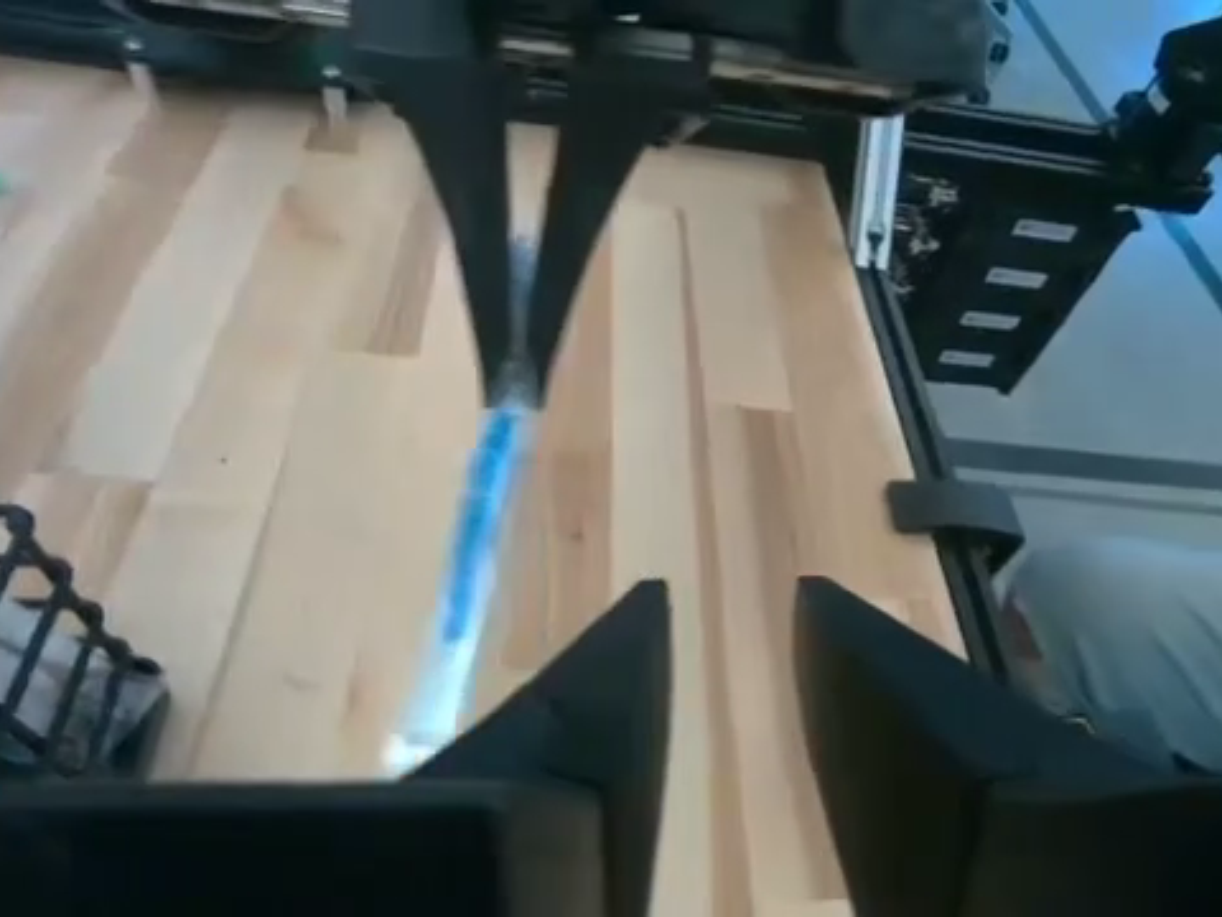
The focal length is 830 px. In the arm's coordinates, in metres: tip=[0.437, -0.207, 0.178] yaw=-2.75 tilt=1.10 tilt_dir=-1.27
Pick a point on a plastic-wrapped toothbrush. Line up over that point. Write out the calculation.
Plastic-wrapped toothbrush: pixel (502, 424)
Spot straight below the gripper: below the picture
Error right in the picture ≈ -0.041 m
Error up in the picture ≈ 0.074 m
Picture right, in the arm's axes = (cos(yaw), sin(yaw)) = (cos(-2.75), sin(-2.75)) = (-0.924, -0.382)
Picture up, in the arm's axes = (-sin(yaw), cos(yaw)) = (0.382, -0.924)
Move = error right * picture right + error up * picture up = -0.041 * (-0.924, -0.382) + 0.074 * (0.382, -0.924) = (0.066, -0.053) m
New position = tip + move = (0.437, -0.207) + (0.066, -0.053) = (0.503, -0.260) m
Length of the move = sqrt(0.066^2 + (-0.053)^2) = 0.085 m
Lined up before the move (within 0.02 m)? 0.085 >= 0.02, so no
